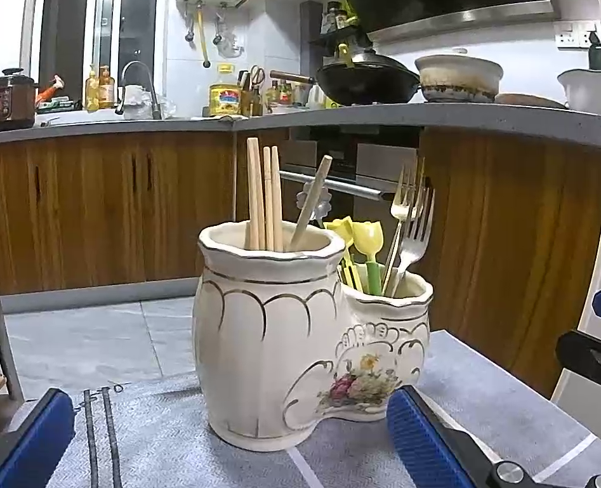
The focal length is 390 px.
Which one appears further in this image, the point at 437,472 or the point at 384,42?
the point at 384,42

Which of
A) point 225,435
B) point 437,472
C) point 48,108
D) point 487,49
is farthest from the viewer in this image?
point 48,108

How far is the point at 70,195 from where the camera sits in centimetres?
136.4

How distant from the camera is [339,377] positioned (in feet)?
0.763

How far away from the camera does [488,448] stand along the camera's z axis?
237 mm

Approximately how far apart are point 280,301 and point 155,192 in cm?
148.5

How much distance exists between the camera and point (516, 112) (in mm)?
505

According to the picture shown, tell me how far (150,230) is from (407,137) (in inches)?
46.30

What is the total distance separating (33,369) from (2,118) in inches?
40.98

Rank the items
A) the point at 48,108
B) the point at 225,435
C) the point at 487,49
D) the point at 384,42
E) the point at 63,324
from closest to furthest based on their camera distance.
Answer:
the point at 225,435 → the point at 487,49 → the point at 63,324 → the point at 384,42 → the point at 48,108

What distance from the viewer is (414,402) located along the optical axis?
103 mm

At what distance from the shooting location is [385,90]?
3.899 ft

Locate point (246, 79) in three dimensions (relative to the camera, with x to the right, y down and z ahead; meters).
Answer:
(-0.256, -0.890, 1.957)

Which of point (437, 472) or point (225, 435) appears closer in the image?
point (437, 472)

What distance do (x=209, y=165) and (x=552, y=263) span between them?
140.6cm

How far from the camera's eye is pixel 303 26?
1941 millimetres

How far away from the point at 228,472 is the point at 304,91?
1967 mm

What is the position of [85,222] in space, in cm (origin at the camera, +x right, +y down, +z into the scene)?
(-86.6, -10.5, 142.0)

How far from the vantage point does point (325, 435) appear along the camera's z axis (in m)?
0.249

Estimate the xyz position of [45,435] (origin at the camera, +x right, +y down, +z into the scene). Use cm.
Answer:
(-6.4, 4.9, 7.5)

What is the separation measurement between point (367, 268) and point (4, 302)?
5.451 feet

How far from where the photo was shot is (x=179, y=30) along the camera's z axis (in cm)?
190.8

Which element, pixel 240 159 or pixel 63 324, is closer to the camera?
pixel 63 324
